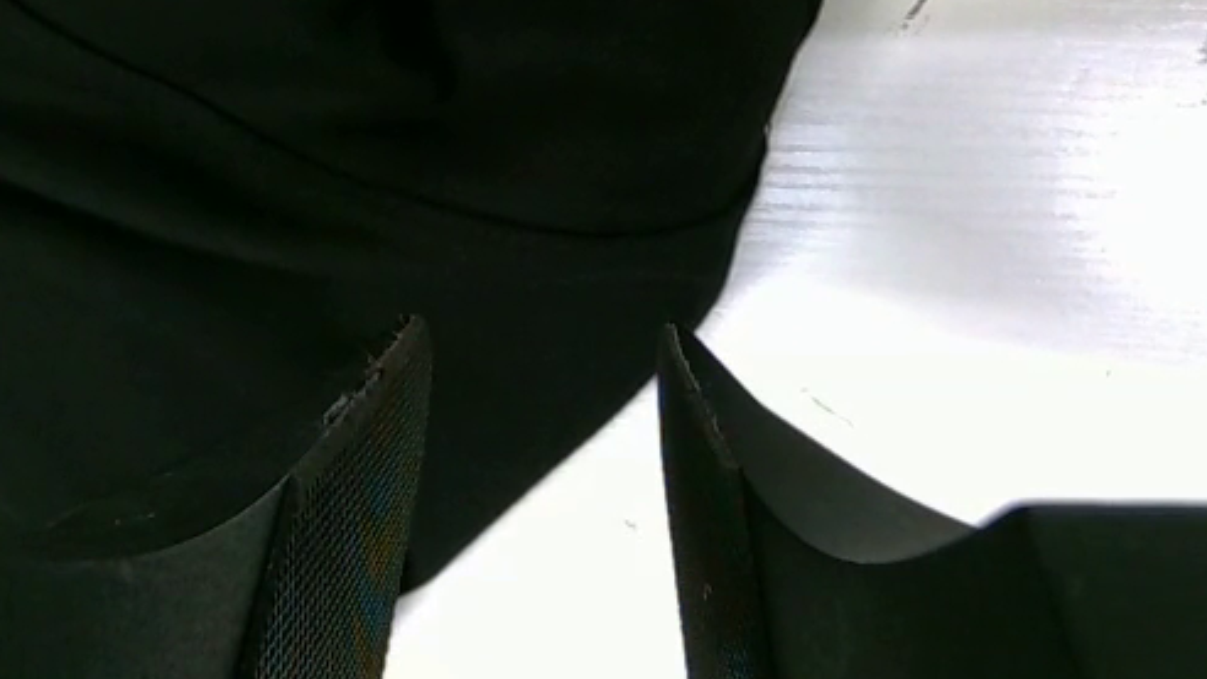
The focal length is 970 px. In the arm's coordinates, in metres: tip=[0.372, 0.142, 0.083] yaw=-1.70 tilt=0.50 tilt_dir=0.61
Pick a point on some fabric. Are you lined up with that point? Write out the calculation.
Fabric: at (253, 1)
Spot straight below the gripper: (646, 184)
Error right in the image ≈ -0.082 m
Error up in the image ≈ 0.033 m
Image right, in the arm's axes = (cos(yaw), sin(yaw)) = (cos(-1.70), sin(-1.70)) = (-0.129, -0.992)
Image up, in the arm's axes = (-sin(yaw), cos(yaw)) = (0.992, -0.129)
Move = error right × image right + error up × image up = -0.082 × (-0.129, -0.992) + 0.033 × (0.992, -0.129) = (0.043, 0.077) m
Goal = tip + move = (0.372, 0.142) + (0.043, 0.077) = (0.415, 0.219) m
Length of the move = √(0.043² + 0.077²) = 0.088 m
Lined up (within 0.02 m)? 0.088 ≥ 0.02, so no
